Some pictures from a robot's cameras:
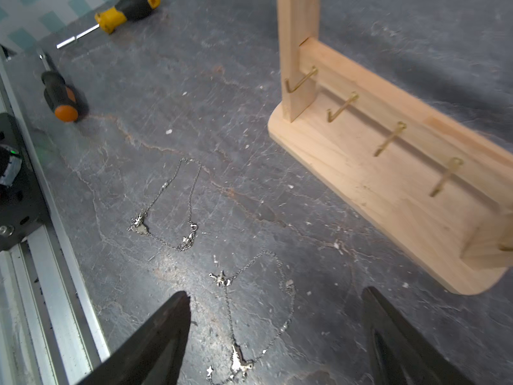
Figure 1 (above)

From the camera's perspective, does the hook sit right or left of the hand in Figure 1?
right
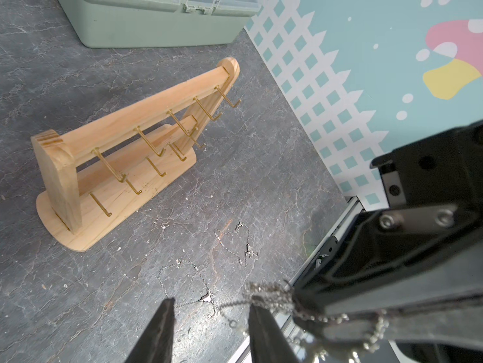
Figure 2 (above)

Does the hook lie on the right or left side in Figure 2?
left
